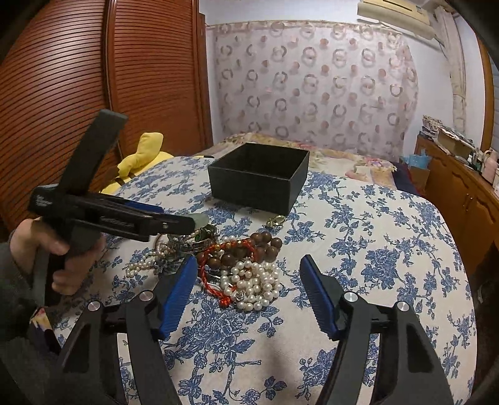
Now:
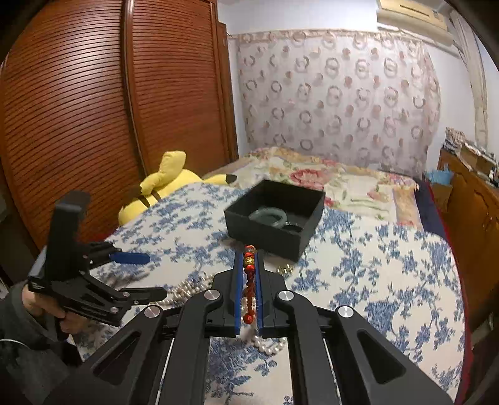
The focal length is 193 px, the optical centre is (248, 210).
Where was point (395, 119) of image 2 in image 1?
[372, 106]
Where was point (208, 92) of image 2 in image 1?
[185, 79]
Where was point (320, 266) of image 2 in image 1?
[312, 218]
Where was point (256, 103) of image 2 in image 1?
[232, 92]
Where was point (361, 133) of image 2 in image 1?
[337, 119]
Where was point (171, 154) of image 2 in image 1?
[149, 134]
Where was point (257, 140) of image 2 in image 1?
[232, 129]
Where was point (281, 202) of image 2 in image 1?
[263, 164]
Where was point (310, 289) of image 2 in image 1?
[305, 239]
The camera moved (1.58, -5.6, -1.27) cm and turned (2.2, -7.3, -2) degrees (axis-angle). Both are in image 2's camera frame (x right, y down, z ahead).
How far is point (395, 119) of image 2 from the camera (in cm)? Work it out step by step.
Match in image 1: (372, 106)
Lens distortion: too large to triangulate
Depth by eye: about 134.5 cm
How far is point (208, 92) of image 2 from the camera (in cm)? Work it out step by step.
Match in image 1: (185, 79)
Lens distortion: too large to triangulate
Depth by eye: about 111.6 cm
